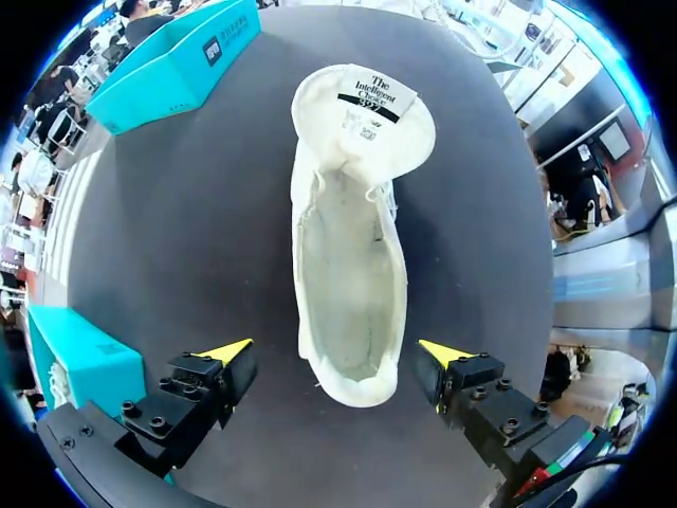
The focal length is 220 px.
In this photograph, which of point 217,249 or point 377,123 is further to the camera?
point 217,249

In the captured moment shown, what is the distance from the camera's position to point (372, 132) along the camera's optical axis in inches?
4.64

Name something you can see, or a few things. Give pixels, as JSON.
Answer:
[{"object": "shoe", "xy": [349, 266]}]

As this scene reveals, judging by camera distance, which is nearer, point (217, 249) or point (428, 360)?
point (428, 360)

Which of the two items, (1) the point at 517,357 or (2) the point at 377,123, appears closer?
(2) the point at 377,123

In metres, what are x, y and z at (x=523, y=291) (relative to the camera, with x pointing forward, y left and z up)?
(0.242, -0.275, -0.048)

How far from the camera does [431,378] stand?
8.2 centimetres

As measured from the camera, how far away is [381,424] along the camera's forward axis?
209 mm

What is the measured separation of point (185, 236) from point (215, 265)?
0.062 meters

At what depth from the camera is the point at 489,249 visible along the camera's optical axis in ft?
0.818

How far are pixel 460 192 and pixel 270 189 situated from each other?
247 mm

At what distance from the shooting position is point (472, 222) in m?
0.254

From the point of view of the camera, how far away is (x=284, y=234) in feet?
0.792

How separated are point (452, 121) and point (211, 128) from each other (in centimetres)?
38.8

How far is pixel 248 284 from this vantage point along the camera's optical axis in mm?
231

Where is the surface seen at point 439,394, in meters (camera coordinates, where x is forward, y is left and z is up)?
(0.072, -0.042, -0.055)

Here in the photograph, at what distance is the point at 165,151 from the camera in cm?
25.6

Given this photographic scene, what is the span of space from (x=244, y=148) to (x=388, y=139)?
0.225m
